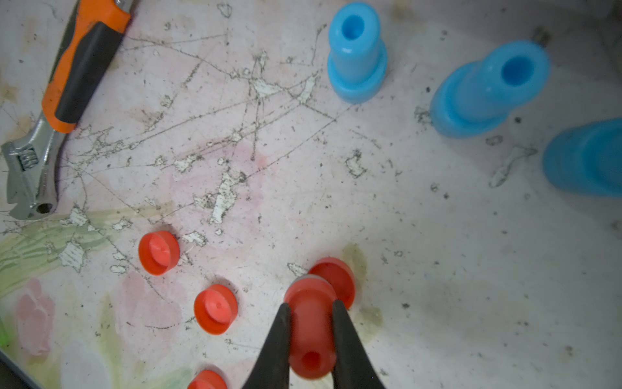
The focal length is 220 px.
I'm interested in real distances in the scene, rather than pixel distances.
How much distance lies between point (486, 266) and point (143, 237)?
19.5cm

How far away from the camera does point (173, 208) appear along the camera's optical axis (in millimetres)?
143

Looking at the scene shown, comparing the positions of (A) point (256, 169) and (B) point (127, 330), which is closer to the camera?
(A) point (256, 169)

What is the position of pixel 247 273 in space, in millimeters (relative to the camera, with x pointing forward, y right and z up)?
(133, -37, -47)

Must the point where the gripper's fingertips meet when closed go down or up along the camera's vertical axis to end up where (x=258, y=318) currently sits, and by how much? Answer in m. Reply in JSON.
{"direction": "down", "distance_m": 0.023}

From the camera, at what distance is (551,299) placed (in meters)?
0.10

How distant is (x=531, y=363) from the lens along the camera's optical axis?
99 mm

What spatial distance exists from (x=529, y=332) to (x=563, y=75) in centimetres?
10.4

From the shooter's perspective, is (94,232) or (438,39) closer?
(438,39)

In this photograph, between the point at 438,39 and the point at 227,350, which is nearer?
the point at 438,39

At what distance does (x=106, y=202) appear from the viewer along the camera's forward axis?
15.8 cm

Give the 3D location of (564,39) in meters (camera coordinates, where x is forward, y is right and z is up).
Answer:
(0.088, 0.105, 0.057)

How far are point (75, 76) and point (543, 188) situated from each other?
266 millimetres

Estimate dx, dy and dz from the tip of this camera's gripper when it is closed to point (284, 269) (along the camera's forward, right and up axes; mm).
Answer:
(31, -14, 8)

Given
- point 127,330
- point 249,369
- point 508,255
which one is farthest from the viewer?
point 127,330

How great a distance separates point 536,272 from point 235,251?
0.494 ft

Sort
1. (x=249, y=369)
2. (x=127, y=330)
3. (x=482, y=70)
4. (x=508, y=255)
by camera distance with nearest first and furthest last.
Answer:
(x=482, y=70) < (x=508, y=255) < (x=249, y=369) < (x=127, y=330)

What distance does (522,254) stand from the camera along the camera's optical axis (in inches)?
3.81

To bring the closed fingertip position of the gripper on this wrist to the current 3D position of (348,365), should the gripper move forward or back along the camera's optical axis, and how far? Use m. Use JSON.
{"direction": "back", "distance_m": 0.033}

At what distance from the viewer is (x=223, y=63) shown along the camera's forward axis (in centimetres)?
12.7

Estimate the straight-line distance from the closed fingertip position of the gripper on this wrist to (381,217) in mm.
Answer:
55

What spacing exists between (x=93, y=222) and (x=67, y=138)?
0.205 feet

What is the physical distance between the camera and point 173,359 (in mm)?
152

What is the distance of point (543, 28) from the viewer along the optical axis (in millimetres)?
90

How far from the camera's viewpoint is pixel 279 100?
12.0 cm

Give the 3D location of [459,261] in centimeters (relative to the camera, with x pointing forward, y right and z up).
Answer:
(10.3, 7.2, -3.2)

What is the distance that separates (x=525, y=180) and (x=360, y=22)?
94 mm
